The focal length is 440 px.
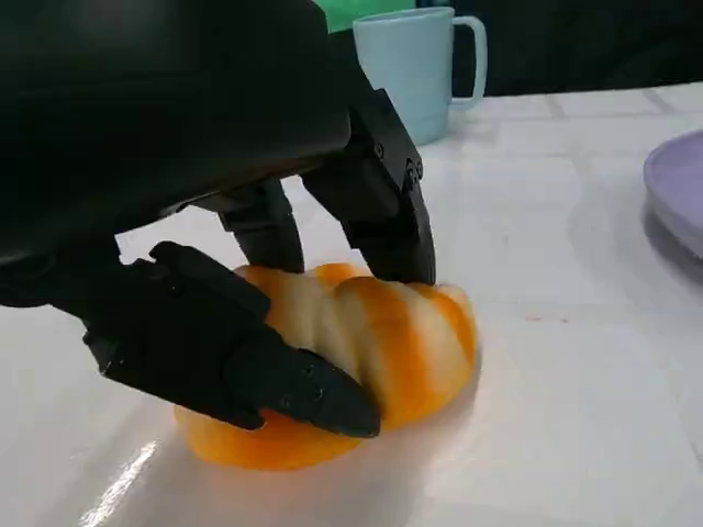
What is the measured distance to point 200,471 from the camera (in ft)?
0.454

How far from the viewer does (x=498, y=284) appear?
0.198m

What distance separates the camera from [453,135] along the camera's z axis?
375 millimetres

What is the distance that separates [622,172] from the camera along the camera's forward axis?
278 millimetres

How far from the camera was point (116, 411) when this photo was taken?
164 millimetres

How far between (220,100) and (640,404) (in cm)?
15.0

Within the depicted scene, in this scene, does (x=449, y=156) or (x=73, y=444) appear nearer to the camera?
(x=73, y=444)

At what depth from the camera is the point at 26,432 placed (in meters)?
0.160

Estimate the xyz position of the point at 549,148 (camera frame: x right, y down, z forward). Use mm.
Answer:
(146, -89, 326)

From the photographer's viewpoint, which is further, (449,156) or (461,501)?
(449,156)

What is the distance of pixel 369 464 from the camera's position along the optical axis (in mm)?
133

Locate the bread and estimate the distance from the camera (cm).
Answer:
(363, 347), 12.6 cm

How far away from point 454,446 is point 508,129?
1.024 feet

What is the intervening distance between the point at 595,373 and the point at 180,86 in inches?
6.04

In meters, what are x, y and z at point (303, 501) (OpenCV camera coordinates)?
(-0.016, 0.070, 0.126)

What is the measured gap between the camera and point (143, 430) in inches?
6.10

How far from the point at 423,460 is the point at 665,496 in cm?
6.4
